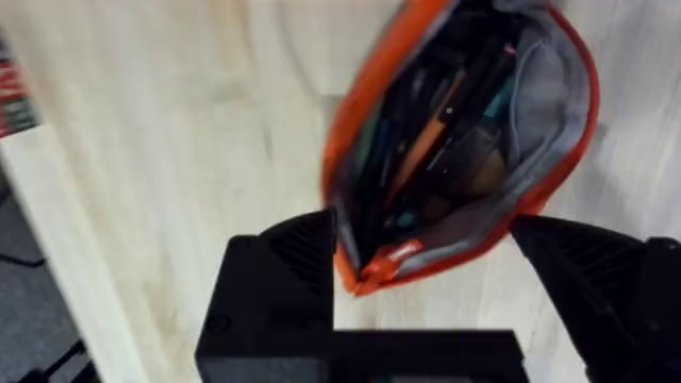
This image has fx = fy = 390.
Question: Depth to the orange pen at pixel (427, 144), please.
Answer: about 24.8 centimetres

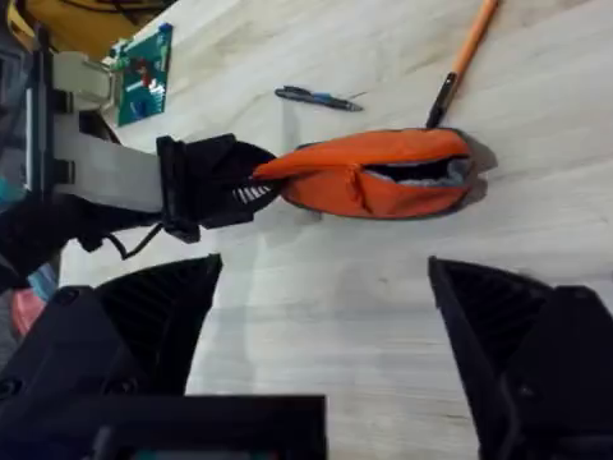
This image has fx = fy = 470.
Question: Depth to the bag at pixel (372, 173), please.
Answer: about 39.2 centimetres

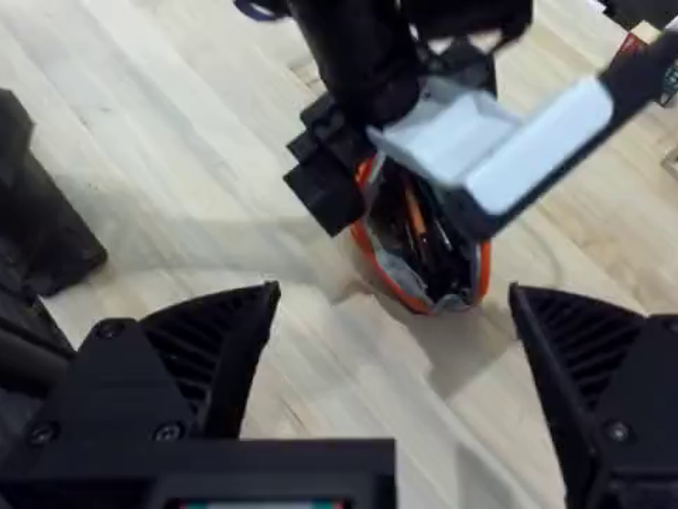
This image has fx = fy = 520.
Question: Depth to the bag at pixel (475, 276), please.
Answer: about 45.3 centimetres

